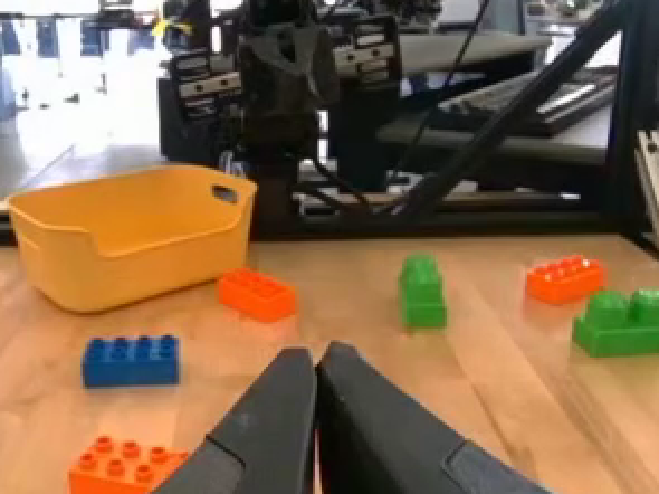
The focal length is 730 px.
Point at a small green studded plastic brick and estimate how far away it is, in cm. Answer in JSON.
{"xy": [626, 327], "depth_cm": 49.9}
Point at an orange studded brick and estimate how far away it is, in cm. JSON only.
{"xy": [561, 282], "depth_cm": 58.6}
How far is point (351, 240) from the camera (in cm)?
75.3
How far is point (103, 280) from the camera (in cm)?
57.5
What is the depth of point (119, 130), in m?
5.252
